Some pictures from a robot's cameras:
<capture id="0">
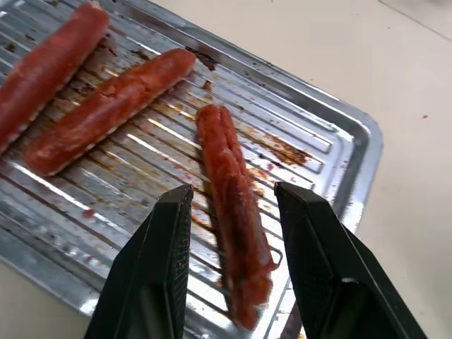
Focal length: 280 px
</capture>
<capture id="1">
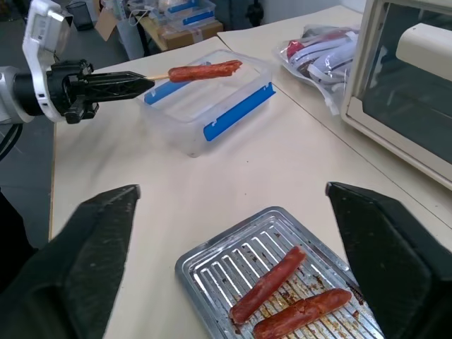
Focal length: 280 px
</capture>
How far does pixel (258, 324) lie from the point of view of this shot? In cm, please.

Relative to the camera, pixel (258, 324) sits at a depth of 20.6 cm.

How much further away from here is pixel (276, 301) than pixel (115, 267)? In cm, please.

Along the optical axis, pixel (276, 301) is offset behind pixel (115, 267) by 14.3 cm.

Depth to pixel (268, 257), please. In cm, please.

Pixel (268, 257) appears at a camera distance of 24.6 cm.

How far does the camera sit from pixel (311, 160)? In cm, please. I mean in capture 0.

The z-distance from the camera to pixel (311, 160) is 15.9 cm.

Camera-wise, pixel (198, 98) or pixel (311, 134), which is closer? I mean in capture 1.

Of the two, pixel (198, 98) and pixel (311, 134), the one nearest the camera is pixel (311, 134).

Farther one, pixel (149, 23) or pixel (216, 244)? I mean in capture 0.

Comparing how far pixel (149, 23) and pixel (216, 244) are from the camera, the farther is pixel (149, 23).

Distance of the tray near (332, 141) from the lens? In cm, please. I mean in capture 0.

Seen from the camera, the tray near (332, 141) lies at a depth of 16.6 cm.

